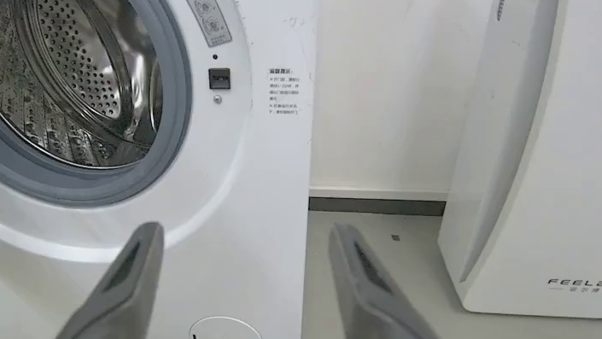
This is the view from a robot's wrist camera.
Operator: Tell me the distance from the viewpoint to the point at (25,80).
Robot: 28.8 inches
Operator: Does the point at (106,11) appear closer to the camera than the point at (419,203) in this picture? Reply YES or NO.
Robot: YES
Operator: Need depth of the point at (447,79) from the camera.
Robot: 36.8 inches
